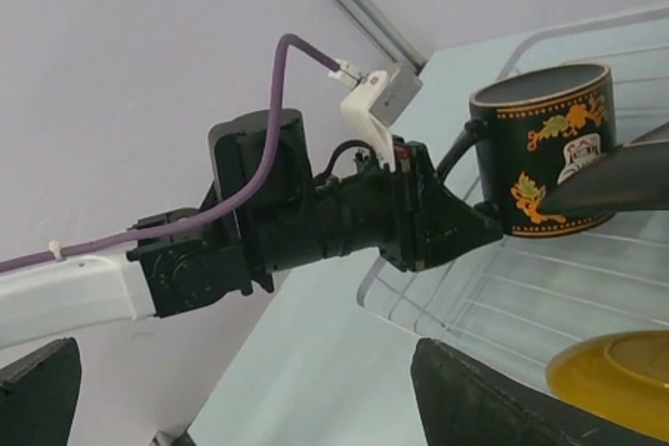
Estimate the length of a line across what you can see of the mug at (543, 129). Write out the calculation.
Real size ≈ 13.0 cm
Edges: (538, 70), (553, 236)
Size in pixels = √((553 - 538)² + (236 - 70)²) = 167 px
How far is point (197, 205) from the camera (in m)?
0.87
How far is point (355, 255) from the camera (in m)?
0.77
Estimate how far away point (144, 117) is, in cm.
81.7
